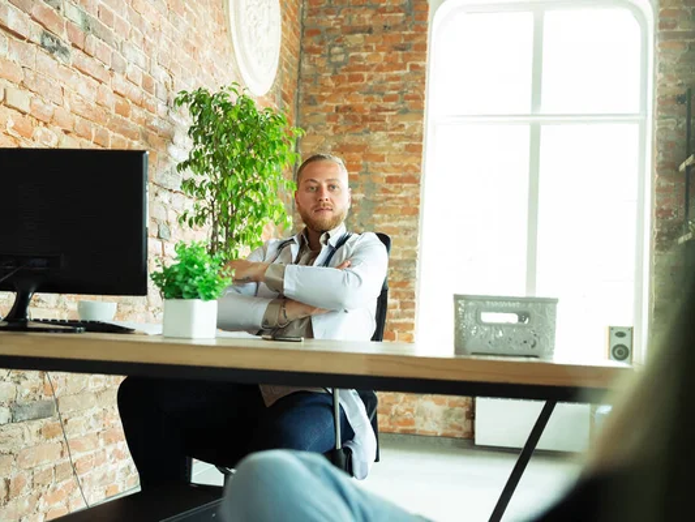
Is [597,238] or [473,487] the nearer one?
[473,487]

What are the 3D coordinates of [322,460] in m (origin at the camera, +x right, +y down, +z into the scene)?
(-0.01, 0.11, 0.42)

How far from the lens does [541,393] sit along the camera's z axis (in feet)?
3.74

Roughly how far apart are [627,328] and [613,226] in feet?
2.63

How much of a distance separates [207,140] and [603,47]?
3.53 metres

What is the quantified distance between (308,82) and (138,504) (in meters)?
4.65

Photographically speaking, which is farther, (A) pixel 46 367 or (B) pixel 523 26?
(B) pixel 523 26

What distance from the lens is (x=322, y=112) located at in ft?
19.3

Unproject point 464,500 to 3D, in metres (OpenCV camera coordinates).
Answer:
(0.59, 1.19, 3.84)

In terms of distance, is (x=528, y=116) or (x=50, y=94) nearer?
(x=50, y=94)

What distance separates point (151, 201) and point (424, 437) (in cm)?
288

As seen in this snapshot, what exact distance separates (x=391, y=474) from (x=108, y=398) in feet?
5.95

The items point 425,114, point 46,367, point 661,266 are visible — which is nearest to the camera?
point 661,266

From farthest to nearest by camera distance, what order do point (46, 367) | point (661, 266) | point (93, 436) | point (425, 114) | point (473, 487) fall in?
point (425, 114)
point (473, 487)
point (93, 436)
point (46, 367)
point (661, 266)

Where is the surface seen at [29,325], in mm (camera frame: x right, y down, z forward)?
(-697, 141, 1687)

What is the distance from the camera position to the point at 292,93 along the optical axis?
19.1ft

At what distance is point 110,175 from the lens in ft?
5.66

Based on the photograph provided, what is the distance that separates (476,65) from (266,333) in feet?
14.1

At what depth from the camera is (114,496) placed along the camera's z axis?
342 centimetres

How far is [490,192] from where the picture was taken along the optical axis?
5.94 m

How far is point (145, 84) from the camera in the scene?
354cm

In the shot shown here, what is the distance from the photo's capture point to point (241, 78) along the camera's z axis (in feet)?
15.9

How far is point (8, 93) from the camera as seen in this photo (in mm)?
2610
